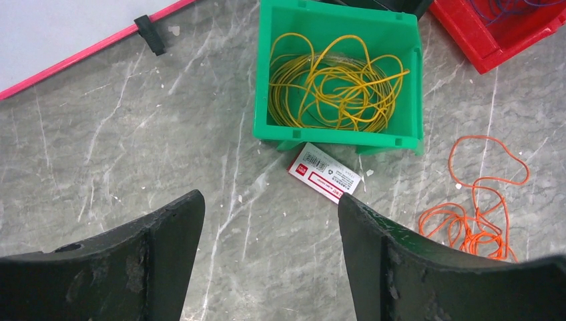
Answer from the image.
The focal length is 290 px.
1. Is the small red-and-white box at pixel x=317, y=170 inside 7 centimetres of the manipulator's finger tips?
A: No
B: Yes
A
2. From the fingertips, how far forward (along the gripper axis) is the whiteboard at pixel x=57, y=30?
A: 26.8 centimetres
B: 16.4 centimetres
B
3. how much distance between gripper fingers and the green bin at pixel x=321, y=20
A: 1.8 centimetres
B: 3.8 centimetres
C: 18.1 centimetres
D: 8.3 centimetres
C
